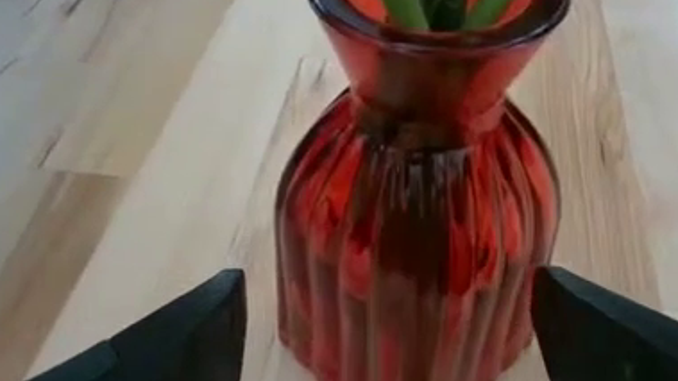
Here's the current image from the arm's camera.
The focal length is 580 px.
Prompt: Calculate the distance from the spot at pixel column 99, row 127 to the flower-filled red vase @ column 414, row 249. Measure in centimetres. Round it.
Response: 16

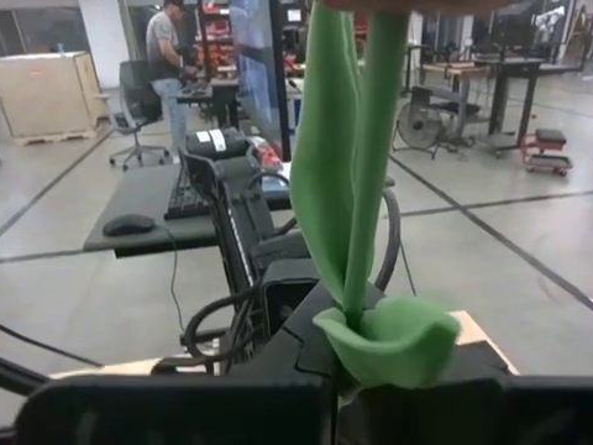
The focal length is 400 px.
Prompt: Calculate the distance from the spot at pixel column 29, row 235 to the spot at pixel column 47, row 242. Measure in centimetres. Round it.
Response: 24

